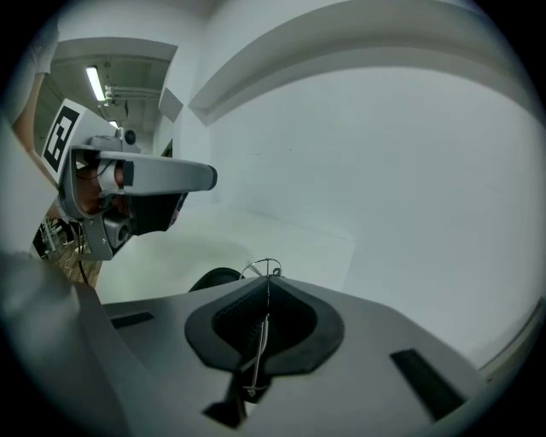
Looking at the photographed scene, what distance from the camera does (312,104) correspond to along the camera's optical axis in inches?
13.47

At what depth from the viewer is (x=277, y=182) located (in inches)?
20.22

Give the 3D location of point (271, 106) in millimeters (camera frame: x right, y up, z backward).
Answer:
(-6, 455, -438)

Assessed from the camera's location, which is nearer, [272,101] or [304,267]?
[304,267]

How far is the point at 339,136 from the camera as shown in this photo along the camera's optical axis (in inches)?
12.79

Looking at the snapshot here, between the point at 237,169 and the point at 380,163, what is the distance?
626mm

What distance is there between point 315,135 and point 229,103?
596mm

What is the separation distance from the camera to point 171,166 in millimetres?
87

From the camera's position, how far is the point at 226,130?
654mm

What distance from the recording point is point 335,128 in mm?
325

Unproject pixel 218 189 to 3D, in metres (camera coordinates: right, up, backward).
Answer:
(-0.373, 0.187, -0.837)

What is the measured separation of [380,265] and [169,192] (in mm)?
522

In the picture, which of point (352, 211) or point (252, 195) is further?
point (252, 195)

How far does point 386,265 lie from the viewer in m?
0.314

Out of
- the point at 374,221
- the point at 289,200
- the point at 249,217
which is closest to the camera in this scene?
the point at 374,221

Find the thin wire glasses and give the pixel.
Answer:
(264, 329)

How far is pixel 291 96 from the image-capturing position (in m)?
0.377

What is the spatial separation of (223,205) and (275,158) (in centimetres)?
48.6
